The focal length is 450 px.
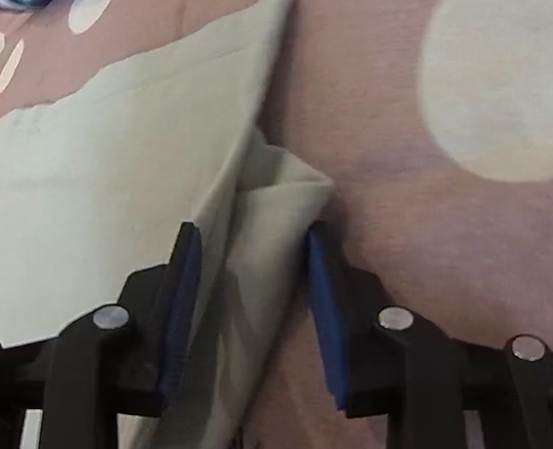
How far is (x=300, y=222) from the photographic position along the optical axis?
0.118m

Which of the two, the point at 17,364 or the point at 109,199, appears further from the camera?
the point at 109,199

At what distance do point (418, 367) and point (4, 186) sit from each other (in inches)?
12.33

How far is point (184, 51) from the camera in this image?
0.188m

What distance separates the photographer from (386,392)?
0.244 ft

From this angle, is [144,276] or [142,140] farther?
[142,140]

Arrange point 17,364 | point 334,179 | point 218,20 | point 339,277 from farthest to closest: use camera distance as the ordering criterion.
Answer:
point 218,20, point 334,179, point 339,277, point 17,364

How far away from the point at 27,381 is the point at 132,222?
10.8cm

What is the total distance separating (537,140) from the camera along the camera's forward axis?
3.37 inches

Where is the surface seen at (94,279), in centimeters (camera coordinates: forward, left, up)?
(18.0, 7.7, -2.6)

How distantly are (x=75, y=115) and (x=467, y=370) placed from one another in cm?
24.6

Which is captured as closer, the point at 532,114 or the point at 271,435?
the point at 532,114

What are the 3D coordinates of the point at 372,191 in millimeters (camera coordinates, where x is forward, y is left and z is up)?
(115, -25, 8)

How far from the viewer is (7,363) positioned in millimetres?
73

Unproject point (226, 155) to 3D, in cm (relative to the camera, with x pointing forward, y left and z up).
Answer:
(14.2, 1.6, 2.2)

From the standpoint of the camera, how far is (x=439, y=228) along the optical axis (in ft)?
0.329

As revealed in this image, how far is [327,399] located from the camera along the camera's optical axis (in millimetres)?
110

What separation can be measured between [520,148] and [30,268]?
238 millimetres

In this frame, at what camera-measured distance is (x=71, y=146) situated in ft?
0.765

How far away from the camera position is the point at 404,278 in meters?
0.103

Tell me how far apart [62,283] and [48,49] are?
0.829 feet

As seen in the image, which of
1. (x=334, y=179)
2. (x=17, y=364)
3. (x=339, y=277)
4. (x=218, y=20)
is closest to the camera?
(x=17, y=364)

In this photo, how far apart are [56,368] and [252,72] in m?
0.118
